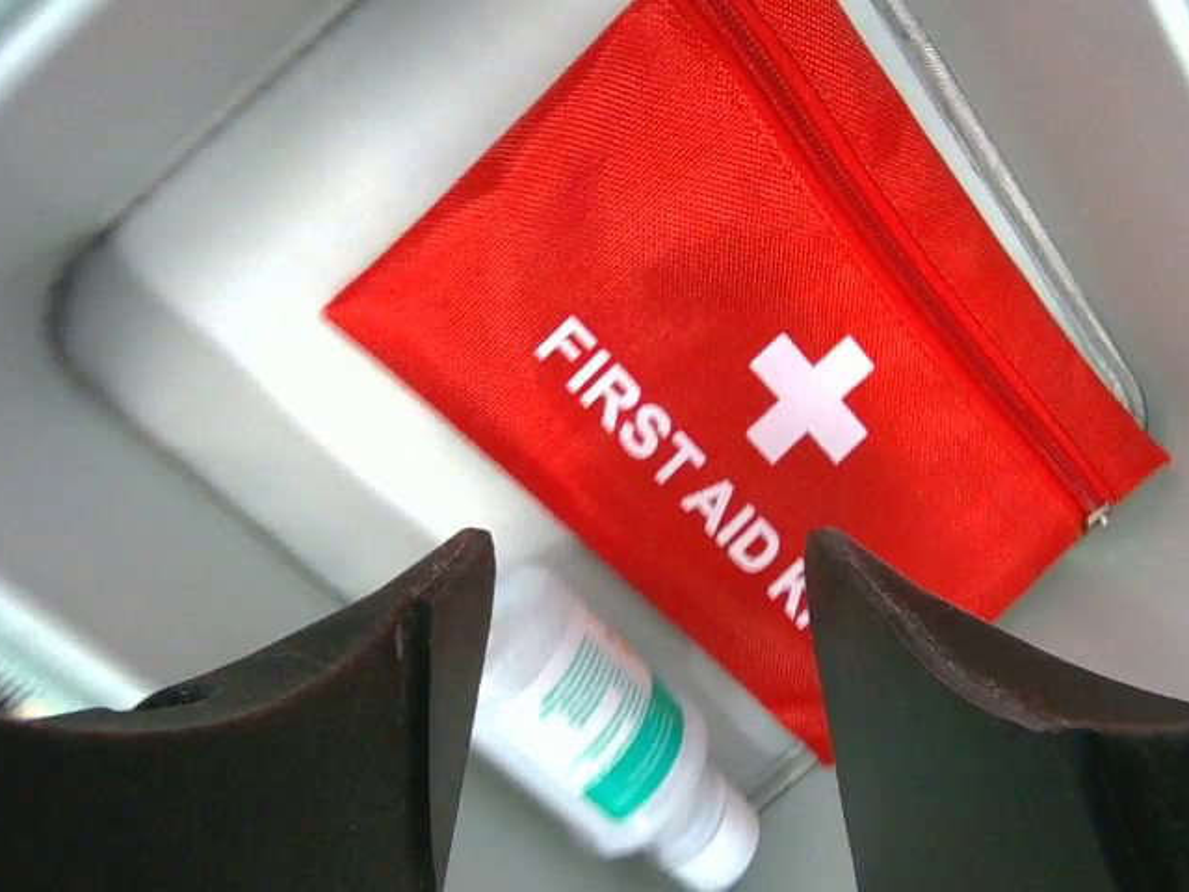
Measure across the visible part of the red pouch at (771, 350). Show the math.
Actual size ≈ 18.4 cm
Endpoints: (533, 110), (1017, 598)
Size in the image = √((1017 - 533)² + (598 - 110)²) = 687 px
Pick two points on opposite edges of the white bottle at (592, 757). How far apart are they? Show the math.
Actual size ≈ 4.1 cm
Endpoints: (546, 806), (663, 684)
Size in the image = √((663 - 546)² + (806 - 684)²) = 169 px
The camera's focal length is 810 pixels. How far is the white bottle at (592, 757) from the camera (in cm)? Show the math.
Distance from the camera = focal length · actual size / size in the image = 810 · 4.1 / 169 = 19.7 cm
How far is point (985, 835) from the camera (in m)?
0.07
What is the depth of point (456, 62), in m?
0.18
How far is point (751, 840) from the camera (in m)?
0.22
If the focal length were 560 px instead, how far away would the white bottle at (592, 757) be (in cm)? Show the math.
Distance from the camera = focal length · actual size / size in the image = 560 · 4.1 / 169 = 13.6 cm
